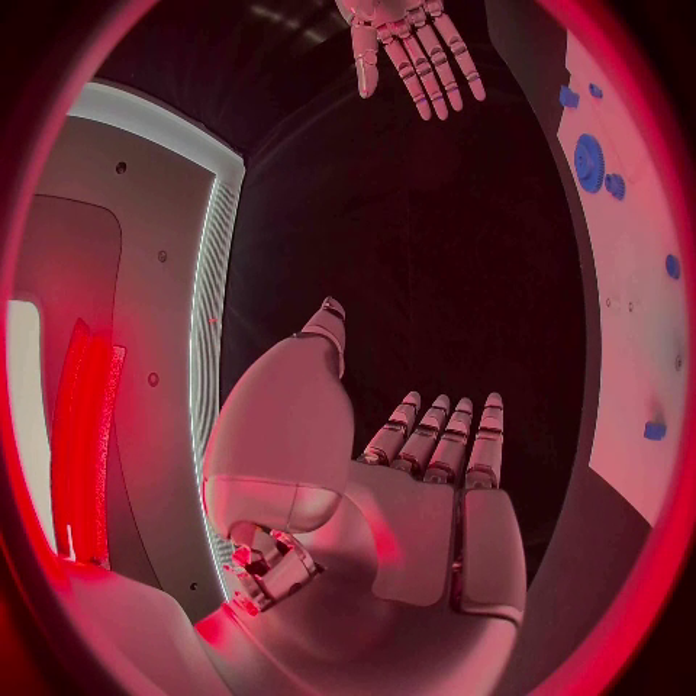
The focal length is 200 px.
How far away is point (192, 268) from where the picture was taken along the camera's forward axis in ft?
3.511

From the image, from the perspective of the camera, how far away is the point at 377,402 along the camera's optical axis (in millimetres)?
559

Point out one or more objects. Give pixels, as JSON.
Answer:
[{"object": "board", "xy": [631, 245]}]

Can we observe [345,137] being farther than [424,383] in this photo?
Yes

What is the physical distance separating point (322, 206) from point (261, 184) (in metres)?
0.700

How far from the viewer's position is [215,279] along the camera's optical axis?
46.72 inches

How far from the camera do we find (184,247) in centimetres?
102.4

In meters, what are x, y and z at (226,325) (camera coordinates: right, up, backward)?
(-0.814, 0.123, -1.151)

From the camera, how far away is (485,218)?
40.4cm

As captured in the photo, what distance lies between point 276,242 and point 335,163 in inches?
16.17

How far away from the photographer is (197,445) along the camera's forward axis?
1053mm

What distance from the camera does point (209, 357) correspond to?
3.796 ft

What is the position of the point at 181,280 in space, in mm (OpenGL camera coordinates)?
(-1144, 370, -1023)

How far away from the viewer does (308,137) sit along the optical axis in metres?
0.824

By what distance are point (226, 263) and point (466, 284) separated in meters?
1.492

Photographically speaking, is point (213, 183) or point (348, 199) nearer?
point (348, 199)

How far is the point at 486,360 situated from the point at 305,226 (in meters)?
0.764

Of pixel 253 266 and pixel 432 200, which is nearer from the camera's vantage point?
pixel 432 200
